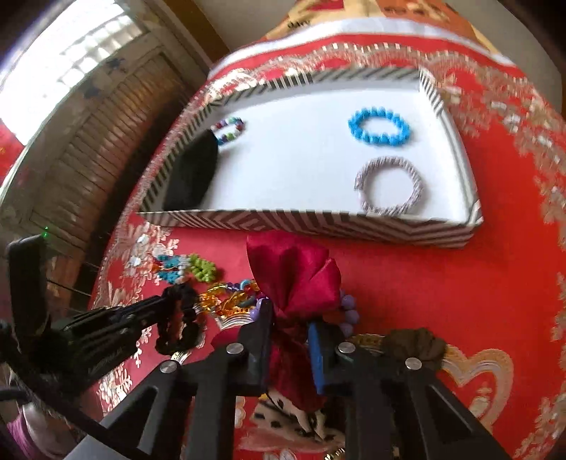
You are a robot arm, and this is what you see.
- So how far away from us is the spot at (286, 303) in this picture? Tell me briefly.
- 10.6 centimetres, roughly.
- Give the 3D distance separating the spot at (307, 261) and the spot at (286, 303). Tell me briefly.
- Roughly 2.3 centimetres in a straight line.
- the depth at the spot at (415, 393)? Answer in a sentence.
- It's about 5.0 centimetres away.
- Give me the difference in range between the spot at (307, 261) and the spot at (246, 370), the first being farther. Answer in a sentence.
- The spot at (307, 261) is farther by 3.9 centimetres.
